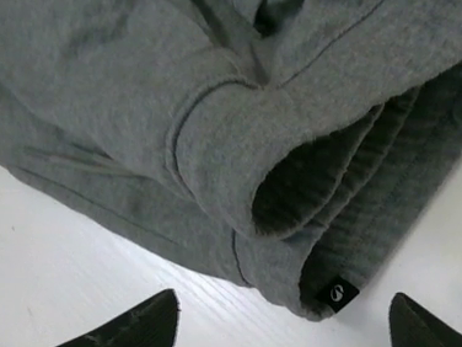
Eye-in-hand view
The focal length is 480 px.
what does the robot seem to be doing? It looks to be handling a piece of clothing, maybe to pick it up or fold it.
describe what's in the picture A crumpled grey garment with stitched hems and a small black tag lies on a white surface, with dark gripper fingertips at the bottom edge.
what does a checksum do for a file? It gives a short value computed from the file's data so you can check whether the file was changed or corrupted.
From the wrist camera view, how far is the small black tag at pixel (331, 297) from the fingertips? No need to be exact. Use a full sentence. The small black tag at pixel (331, 297) is located 4 in from the end effector's fingertips.
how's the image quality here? a bit soft and grainy, but usable
